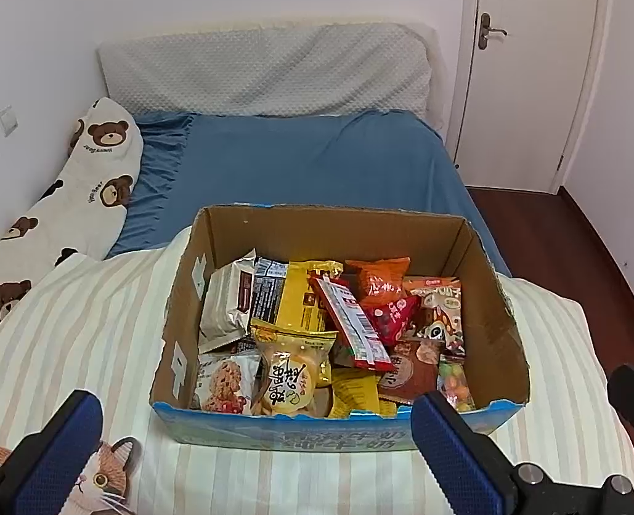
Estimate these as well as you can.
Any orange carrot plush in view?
No.

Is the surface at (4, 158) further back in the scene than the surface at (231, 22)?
No.

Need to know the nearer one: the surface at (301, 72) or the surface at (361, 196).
The surface at (361, 196).

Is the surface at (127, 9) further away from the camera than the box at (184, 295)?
Yes.

